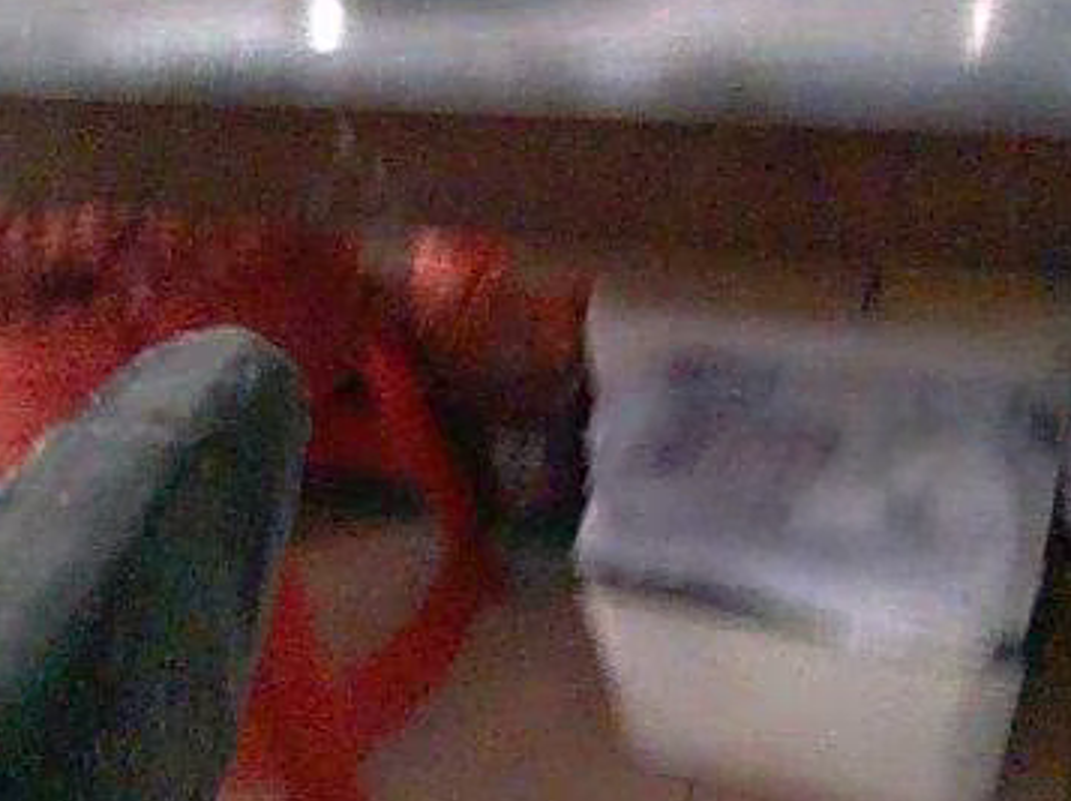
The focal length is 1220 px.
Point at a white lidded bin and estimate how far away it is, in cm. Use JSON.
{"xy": [811, 559], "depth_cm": 81.4}
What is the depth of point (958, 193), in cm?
37.0
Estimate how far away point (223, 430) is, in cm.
8.3
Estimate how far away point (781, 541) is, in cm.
82.9
